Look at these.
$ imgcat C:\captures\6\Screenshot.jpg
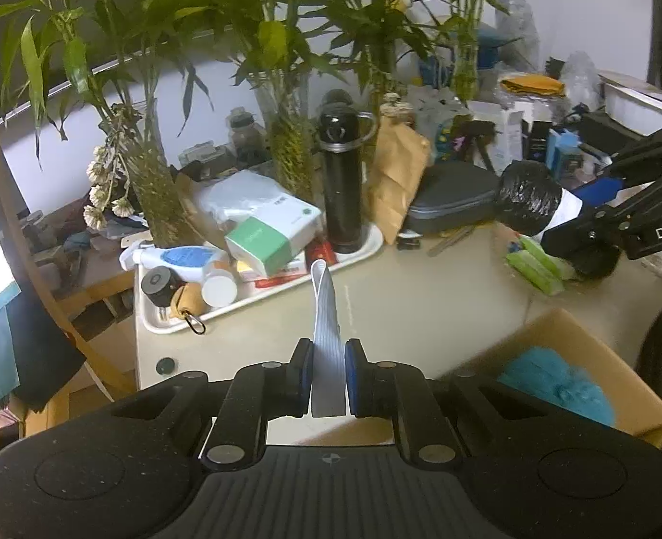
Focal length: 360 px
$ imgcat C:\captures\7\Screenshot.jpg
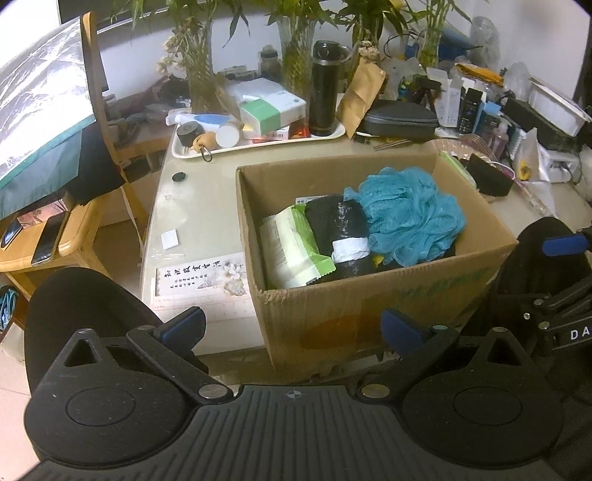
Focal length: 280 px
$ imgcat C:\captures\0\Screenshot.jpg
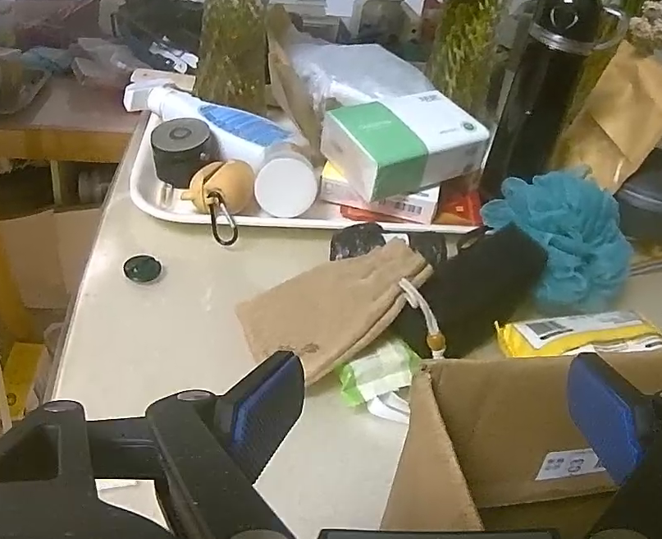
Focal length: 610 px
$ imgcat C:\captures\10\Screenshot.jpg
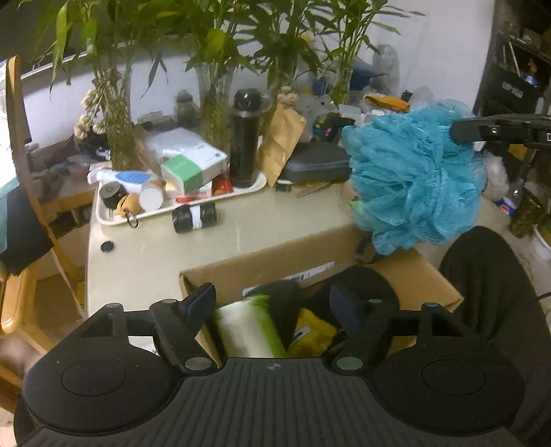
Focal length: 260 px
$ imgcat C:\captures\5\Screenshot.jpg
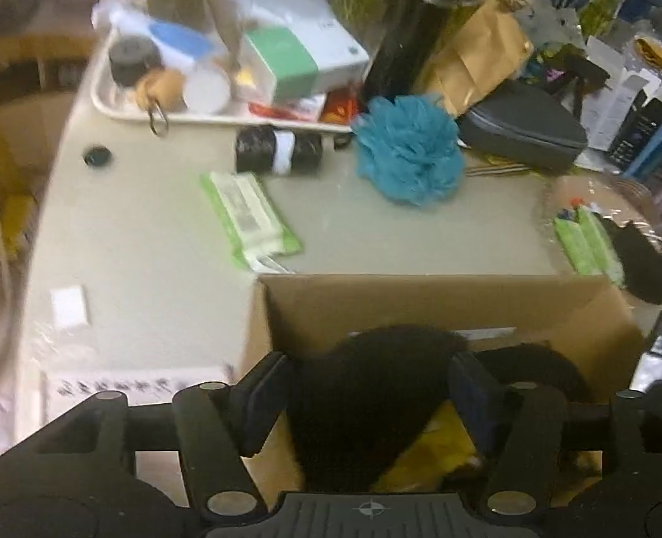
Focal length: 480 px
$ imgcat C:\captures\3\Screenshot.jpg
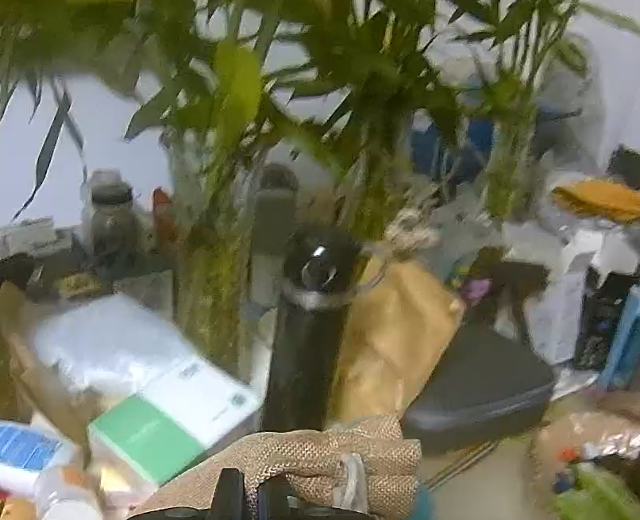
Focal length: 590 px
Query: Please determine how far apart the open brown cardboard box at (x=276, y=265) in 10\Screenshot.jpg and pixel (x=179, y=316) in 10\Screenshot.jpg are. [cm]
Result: 19.2
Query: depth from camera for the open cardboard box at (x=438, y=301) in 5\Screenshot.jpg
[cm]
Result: 27.8
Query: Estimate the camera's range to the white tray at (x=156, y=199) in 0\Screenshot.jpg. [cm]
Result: 54.6
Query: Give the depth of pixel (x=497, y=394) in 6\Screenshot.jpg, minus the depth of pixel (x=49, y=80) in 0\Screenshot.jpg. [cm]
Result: -82.1
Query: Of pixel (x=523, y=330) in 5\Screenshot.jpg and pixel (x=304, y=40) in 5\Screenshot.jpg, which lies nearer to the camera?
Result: pixel (x=523, y=330) in 5\Screenshot.jpg
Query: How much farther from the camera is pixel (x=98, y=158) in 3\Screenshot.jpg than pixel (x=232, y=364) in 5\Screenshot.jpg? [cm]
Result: 60.3
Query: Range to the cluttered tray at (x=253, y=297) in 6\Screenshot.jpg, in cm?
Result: 53.5
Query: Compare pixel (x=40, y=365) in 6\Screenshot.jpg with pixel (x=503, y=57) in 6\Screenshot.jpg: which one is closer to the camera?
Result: pixel (x=40, y=365) in 6\Screenshot.jpg
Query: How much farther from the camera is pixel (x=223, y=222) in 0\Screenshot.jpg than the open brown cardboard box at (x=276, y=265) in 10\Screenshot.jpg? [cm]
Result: 22.7
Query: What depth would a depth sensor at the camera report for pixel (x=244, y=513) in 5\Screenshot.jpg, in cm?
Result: 6.1
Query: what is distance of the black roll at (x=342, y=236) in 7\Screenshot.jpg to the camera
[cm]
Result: 26.4
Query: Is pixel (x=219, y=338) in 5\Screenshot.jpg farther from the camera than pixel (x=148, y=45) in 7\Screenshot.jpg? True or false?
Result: False.
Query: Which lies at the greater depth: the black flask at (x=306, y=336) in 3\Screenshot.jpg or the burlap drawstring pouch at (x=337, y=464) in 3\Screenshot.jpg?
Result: black flask
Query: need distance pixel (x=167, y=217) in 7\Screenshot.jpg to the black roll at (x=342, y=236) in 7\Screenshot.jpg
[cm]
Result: 35.5
